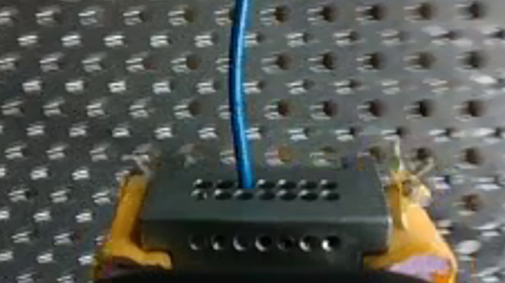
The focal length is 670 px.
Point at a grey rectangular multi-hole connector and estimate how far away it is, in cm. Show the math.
Location: (308, 221)
Opposite edges: (142, 217), (389, 217)
Span in the image = 389 - 142 = 247 px
Real span ~ 4.2 cm
Depth = focal length * real span / span in the image = 670 * 4.2 / 247 = 11.4 cm
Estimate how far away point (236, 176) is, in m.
0.122
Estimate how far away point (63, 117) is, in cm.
30.2
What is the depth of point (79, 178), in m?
0.306
